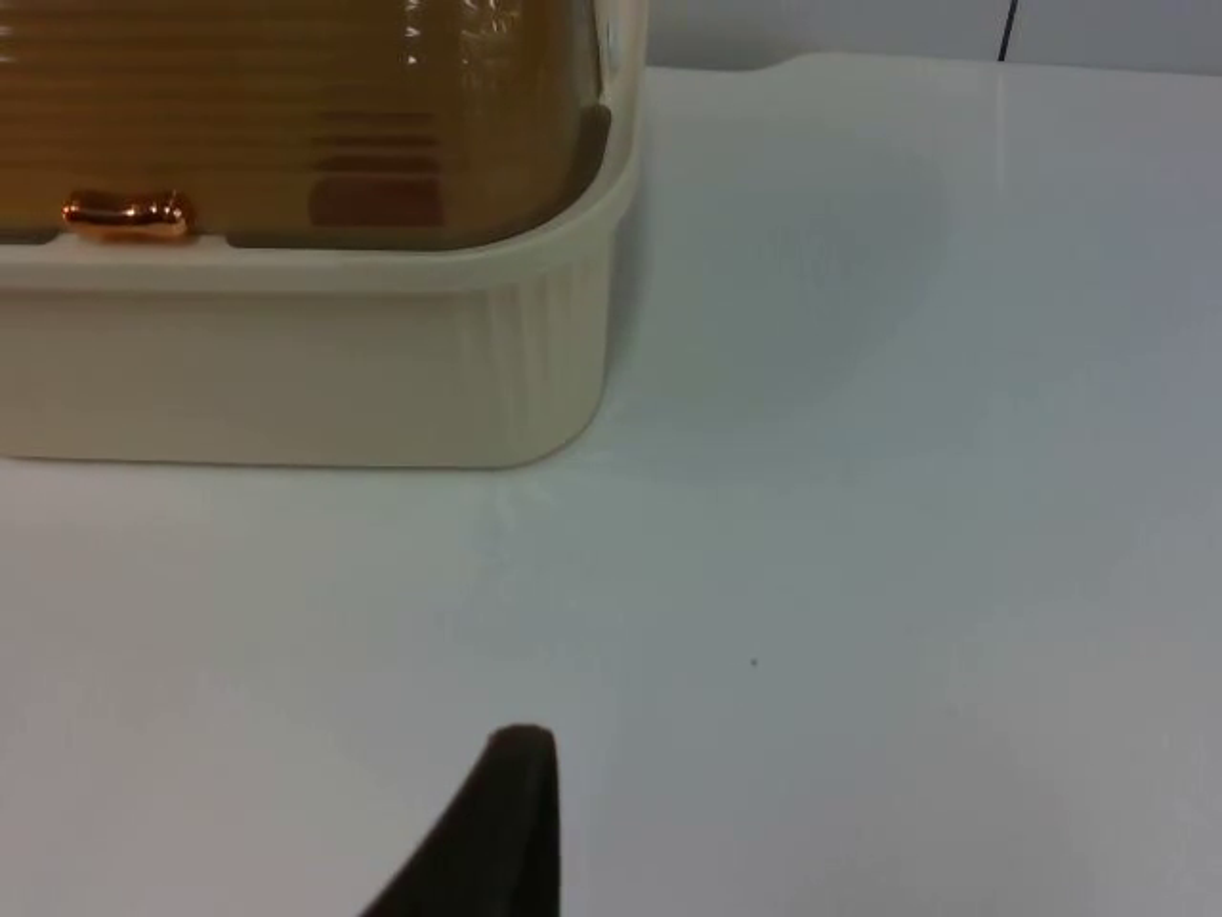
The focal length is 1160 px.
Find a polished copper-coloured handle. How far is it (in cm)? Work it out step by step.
Pixel: (96, 214)
Edge pixels: (63, 216), (191, 216)
Size in pixels = 191 - 63 = 128 px
True size ≈ 4.3 cm
Depth = focal length × true size / size in pixels = 1160 × 4.3 / 128 = 39.0 cm
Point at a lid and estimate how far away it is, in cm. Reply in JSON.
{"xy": [256, 123], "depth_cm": 39.3}
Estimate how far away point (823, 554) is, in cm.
47.2
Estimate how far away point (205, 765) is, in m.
0.420
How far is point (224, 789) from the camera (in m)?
0.414
